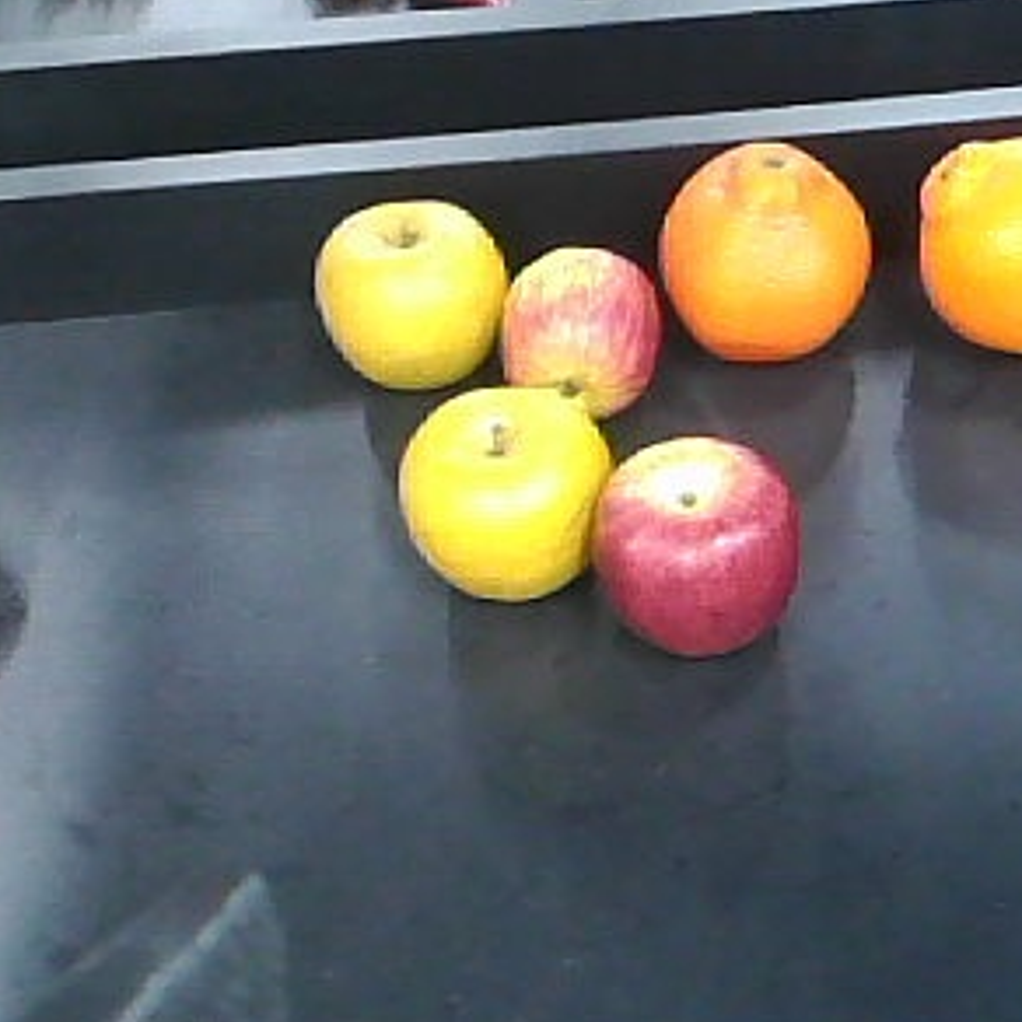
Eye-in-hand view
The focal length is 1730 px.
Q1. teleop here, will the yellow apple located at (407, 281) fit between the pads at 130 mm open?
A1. Yes

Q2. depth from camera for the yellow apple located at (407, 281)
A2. That's 70.4 cm.

